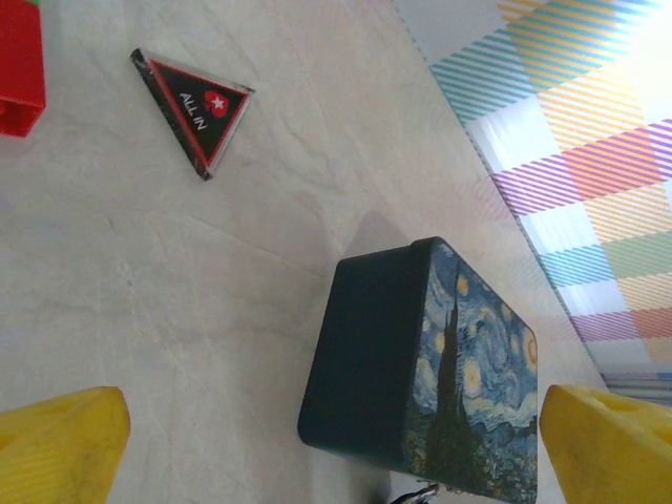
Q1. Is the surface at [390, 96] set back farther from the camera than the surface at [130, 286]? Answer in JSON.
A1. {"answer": true}

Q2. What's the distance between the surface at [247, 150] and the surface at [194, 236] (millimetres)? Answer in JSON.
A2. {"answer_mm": 66}

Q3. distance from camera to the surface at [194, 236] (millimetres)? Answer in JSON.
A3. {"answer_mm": 211}

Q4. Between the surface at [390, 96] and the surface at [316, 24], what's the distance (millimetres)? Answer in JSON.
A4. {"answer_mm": 97}

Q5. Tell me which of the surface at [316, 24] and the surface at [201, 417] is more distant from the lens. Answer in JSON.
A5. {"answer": "surface at [316, 24]"}

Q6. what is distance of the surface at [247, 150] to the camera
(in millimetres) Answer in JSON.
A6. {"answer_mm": 245}

